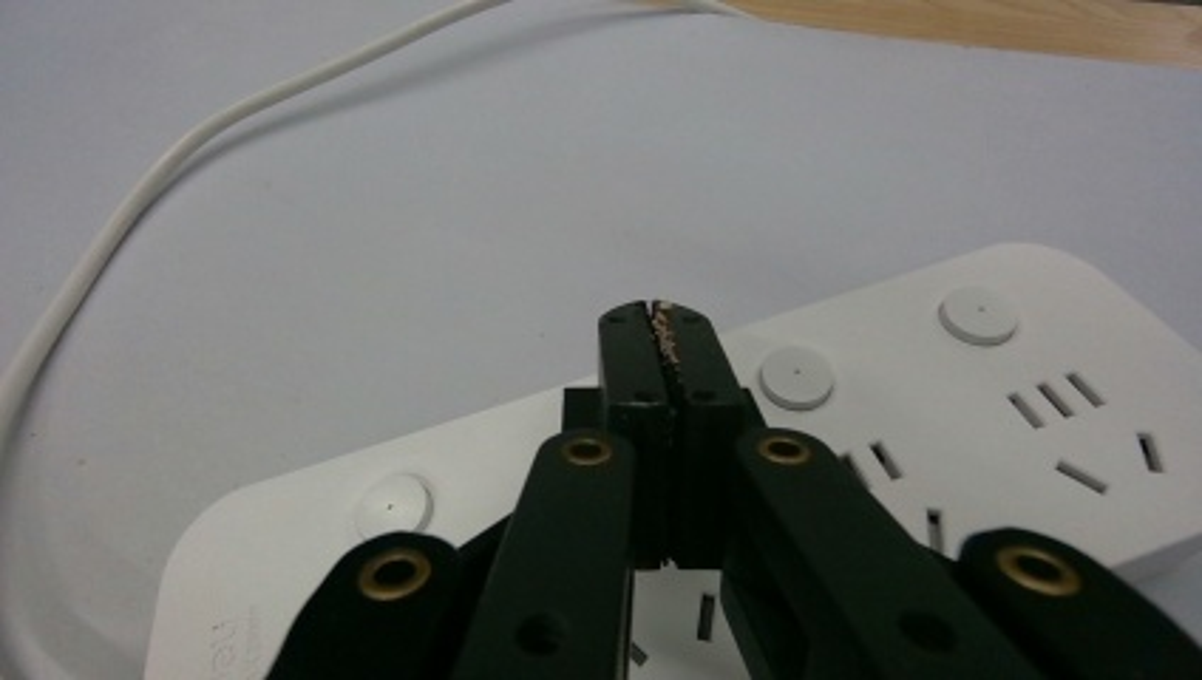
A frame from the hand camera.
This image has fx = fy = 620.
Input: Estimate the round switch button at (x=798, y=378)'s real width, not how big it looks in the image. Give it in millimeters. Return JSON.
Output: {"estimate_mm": 14}
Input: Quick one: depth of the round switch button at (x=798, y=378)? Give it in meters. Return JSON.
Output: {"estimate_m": 0.124}
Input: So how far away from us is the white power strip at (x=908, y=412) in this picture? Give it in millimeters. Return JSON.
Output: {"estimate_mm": 119}
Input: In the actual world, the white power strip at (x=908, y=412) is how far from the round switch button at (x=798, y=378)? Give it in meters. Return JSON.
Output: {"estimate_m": 0.021}
